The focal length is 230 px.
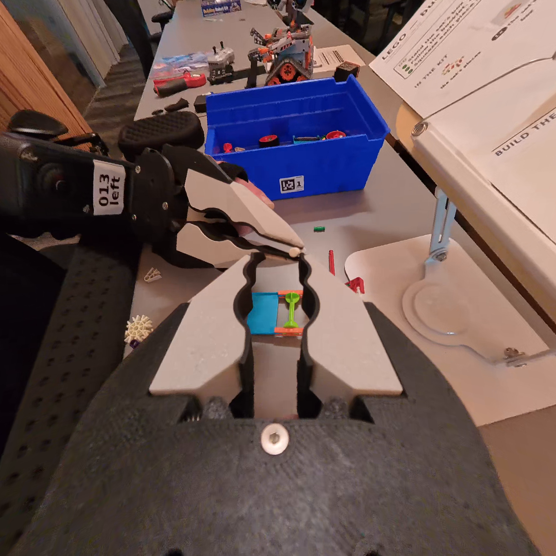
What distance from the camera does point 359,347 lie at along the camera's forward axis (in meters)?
0.07

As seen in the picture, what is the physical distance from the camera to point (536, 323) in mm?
270

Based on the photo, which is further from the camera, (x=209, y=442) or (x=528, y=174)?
(x=528, y=174)

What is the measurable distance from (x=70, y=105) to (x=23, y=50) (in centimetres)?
11.0

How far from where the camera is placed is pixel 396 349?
0.243ft

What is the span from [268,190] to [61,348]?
35.8 centimetres

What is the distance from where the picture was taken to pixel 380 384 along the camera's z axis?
0.06 meters

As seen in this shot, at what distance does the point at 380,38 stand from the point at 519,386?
108.73 inches

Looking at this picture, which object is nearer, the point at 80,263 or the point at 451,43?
the point at 451,43

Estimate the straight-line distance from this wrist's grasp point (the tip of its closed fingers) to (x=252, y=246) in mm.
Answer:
22

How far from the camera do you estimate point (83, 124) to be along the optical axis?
24.80 inches

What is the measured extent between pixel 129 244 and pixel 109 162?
0.23 meters

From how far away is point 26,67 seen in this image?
484 millimetres

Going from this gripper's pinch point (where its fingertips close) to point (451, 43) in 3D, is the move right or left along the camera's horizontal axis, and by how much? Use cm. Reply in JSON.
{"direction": "right", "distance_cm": 15.1}

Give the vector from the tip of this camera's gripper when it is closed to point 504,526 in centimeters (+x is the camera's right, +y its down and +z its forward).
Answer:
(4.0, 5.9, -11.1)

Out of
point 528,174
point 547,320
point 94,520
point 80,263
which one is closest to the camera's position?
point 94,520

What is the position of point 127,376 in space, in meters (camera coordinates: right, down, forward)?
(-0.042, 0.028, 0.065)

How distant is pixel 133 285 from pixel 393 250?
385 mm

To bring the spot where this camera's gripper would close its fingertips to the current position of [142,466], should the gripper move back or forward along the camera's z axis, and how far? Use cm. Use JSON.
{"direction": "back", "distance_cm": 10.7}

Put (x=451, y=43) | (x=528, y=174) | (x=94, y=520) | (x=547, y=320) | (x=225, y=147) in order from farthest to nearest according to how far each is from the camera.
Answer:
(x=225, y=147), (x=547, y=320), (x=451, y=43), (x=528, y=174), (x=94, y=520)

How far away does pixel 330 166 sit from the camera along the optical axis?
0.37m

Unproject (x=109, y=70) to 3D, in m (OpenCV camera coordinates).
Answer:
(-2.686, -3.320, 3.727)

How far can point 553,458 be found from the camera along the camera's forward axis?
0.21 m

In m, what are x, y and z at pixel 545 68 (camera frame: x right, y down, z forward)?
(0.172, -0.135, 0.150)

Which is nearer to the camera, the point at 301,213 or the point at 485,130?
the point at 485,130

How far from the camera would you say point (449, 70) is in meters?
0.20

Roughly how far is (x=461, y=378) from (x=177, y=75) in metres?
1.13
